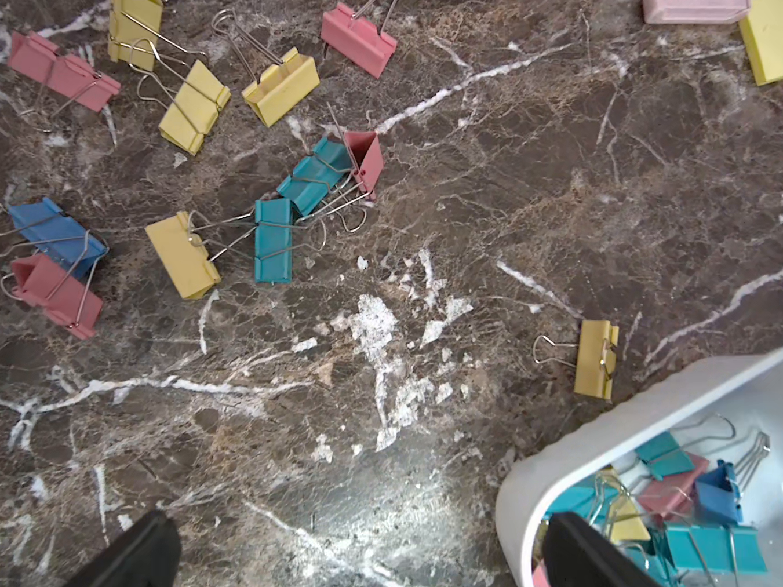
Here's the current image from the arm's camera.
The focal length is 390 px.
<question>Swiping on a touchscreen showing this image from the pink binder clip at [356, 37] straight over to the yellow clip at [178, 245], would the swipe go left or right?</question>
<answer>left</answer>
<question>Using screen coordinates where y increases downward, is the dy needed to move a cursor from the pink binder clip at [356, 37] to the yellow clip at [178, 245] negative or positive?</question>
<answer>positive</answer>
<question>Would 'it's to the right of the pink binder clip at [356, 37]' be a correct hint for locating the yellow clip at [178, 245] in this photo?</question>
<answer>no</answer>
